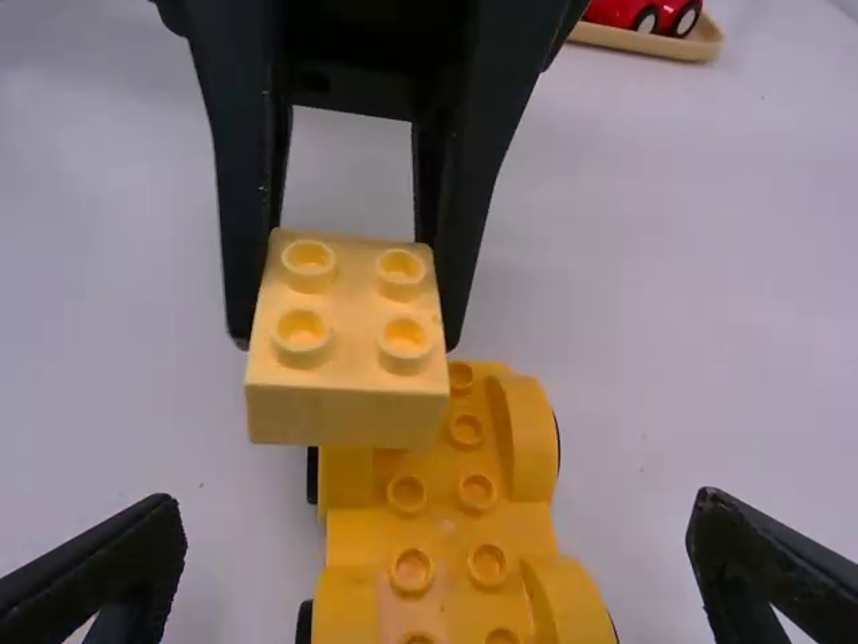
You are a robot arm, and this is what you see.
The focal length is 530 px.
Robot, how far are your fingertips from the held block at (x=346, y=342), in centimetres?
3.6 centimetres.
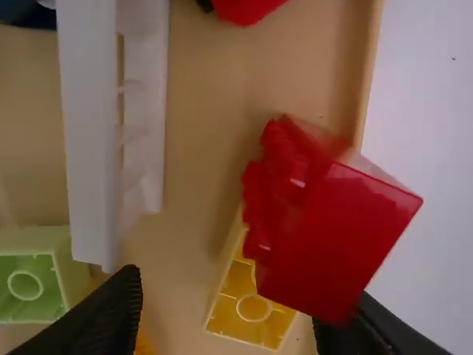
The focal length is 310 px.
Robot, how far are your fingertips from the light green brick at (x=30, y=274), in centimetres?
7.6 centimetres.
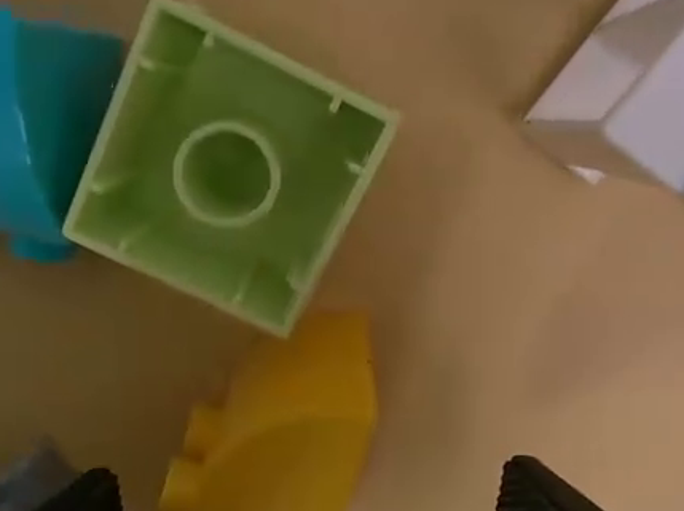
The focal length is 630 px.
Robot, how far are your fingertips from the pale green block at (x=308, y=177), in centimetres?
4.8 centimetres.
